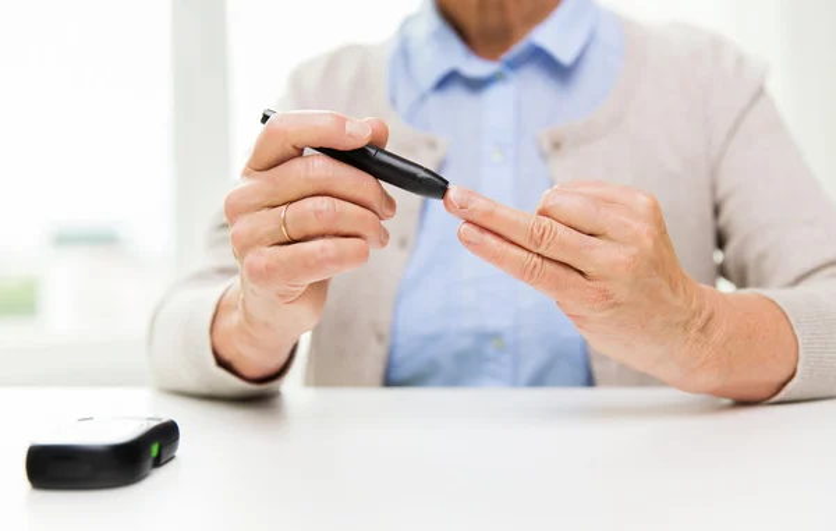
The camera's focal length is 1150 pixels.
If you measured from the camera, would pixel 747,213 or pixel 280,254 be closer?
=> pixel 280,254
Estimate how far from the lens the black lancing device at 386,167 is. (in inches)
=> 24.1
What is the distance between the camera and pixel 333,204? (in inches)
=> 24.0
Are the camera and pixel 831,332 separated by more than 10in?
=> Yes.
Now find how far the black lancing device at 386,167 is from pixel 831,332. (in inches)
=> 11.9
